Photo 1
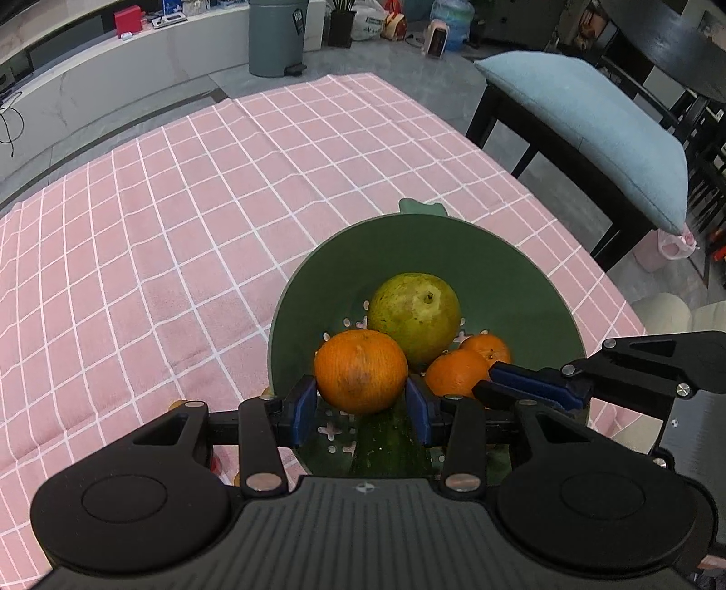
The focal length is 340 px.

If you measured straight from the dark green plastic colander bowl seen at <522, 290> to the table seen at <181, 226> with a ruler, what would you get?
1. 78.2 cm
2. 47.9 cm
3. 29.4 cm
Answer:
3
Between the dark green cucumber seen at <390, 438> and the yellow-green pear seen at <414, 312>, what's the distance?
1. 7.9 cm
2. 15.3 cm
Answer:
1
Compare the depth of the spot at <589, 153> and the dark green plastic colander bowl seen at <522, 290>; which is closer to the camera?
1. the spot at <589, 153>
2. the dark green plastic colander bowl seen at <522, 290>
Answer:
2
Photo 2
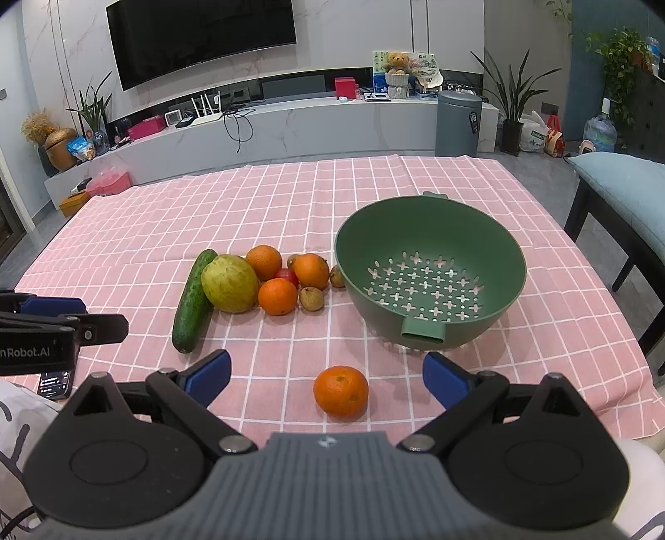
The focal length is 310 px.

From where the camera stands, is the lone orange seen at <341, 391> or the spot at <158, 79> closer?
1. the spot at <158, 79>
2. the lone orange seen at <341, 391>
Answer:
2
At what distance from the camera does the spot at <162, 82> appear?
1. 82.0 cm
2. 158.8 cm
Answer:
2
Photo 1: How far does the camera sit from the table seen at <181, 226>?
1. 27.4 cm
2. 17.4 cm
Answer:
1
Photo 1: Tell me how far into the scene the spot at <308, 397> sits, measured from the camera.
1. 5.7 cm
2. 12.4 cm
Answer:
2
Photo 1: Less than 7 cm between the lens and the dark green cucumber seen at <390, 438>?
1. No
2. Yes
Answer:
1
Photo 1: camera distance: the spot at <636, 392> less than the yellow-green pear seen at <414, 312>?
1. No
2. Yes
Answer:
2
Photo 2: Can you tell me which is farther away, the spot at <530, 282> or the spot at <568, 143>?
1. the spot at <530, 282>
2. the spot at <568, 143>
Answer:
2
